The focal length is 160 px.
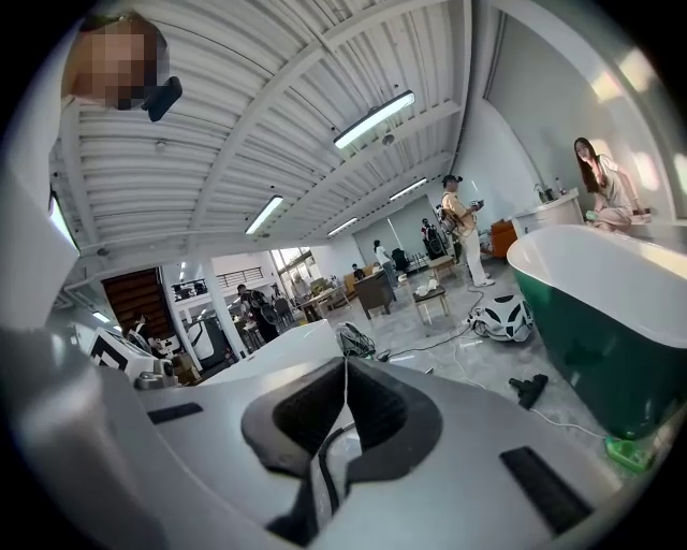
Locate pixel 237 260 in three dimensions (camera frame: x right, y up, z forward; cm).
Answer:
(-342.4, 46.5, 456.2)

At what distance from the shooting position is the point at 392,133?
7.211 feet

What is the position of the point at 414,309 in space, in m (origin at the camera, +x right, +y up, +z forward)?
(1.108, -0.560, 2.473)

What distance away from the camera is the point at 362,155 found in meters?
2.528

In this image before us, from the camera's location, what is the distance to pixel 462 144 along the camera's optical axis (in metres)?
2.677

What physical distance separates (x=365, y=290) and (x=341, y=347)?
1.246m

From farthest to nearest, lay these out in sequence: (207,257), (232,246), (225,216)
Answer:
1. (232,246)
2. (207,257)
3. (225,216)

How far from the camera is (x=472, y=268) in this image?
208.2cm

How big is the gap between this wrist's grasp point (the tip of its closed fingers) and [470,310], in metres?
2.093

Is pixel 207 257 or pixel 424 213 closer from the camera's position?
pixel 207 257

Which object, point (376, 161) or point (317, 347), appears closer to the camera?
point (317, 347)

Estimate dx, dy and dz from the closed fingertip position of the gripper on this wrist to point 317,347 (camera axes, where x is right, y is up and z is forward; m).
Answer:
(-0.294, -0.699, 1.483)

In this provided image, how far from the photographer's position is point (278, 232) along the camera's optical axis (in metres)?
4.252

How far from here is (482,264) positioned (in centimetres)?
289.4

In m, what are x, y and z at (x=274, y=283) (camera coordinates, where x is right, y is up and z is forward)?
(-2.211, -0.242, 4.741)

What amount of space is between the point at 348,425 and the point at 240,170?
10.311 ft

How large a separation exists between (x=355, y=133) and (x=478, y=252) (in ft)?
7.758

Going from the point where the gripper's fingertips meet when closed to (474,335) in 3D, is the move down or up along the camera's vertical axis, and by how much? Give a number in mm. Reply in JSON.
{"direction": "down", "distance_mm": 488}

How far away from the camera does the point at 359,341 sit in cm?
183.9

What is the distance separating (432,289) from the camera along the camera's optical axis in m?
1.667

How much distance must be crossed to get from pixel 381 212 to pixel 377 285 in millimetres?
2873

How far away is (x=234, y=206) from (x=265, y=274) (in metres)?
2.703

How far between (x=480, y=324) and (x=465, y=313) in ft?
1.312

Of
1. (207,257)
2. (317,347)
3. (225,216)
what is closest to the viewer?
(317,347)

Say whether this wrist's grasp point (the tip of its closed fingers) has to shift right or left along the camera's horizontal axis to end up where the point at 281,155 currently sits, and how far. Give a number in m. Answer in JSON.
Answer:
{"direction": "left", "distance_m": 0.939}

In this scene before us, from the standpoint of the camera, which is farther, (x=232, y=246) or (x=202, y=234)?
(x=232, y=246)

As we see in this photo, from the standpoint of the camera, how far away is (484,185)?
9.060 feet
